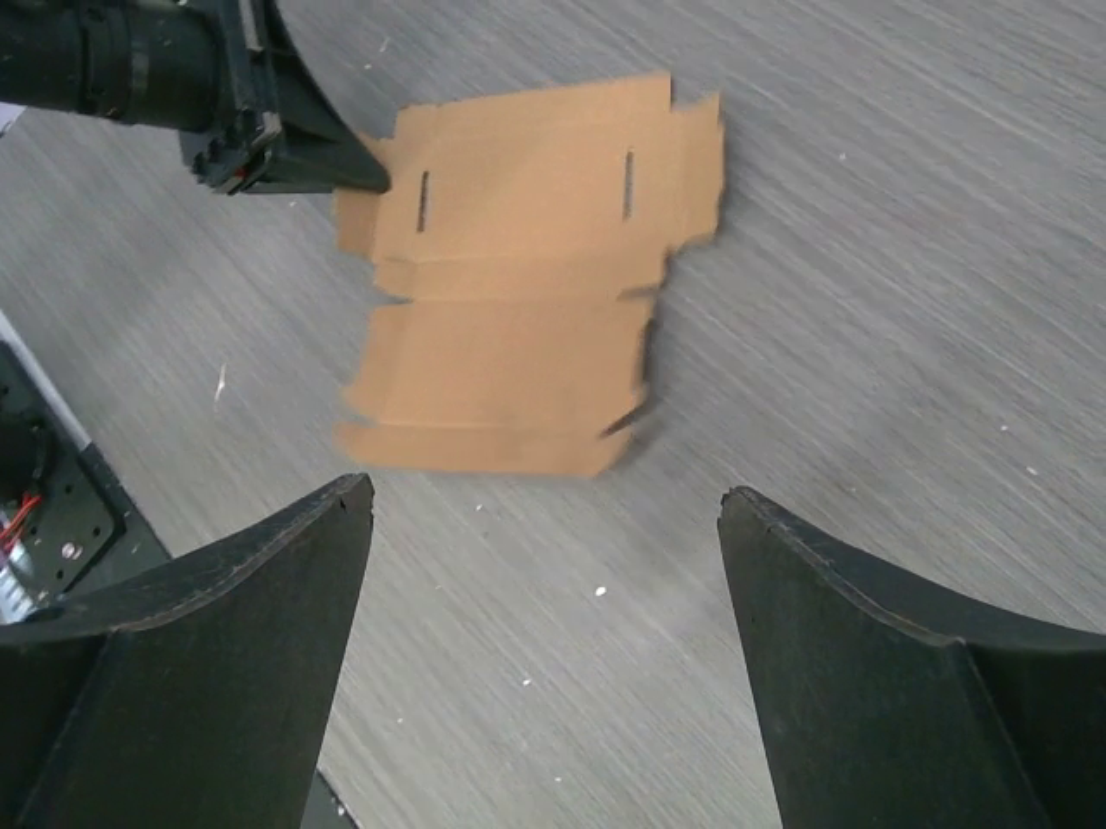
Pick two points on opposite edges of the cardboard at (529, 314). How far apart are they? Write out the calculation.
Physical span ≈ 22.3 cm
Endpoints: (529, 92), (529, 472)
Span in pixels = 472 − 92 = 380 px
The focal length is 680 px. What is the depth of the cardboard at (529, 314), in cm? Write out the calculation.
Distance = focal length × physical span ÷ span in pixels = 680 × 22.3 ÷ 380 = 39.9 cm
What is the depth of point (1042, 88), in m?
0.316
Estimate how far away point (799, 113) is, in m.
0.349
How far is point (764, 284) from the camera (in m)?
0.343
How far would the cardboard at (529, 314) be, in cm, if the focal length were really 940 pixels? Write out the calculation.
Distance = focal length × physical span ÷ span in pixels = 940 × 22.3 ÷ 380 = 55.2 cm
